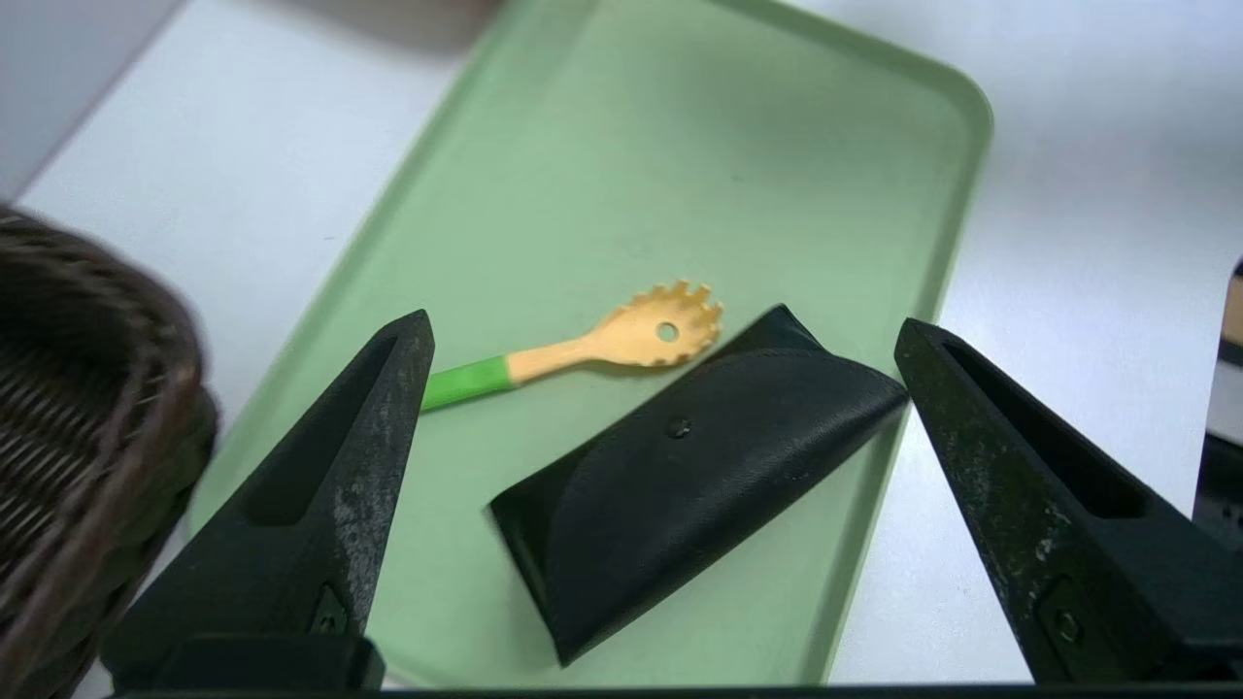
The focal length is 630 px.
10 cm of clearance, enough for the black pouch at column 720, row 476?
yes
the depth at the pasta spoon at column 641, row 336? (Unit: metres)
approx. 0.29 m
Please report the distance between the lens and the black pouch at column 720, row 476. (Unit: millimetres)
approx. 242 mm
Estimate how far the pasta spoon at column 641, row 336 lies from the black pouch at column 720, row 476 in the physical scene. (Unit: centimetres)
approx. 8 cm
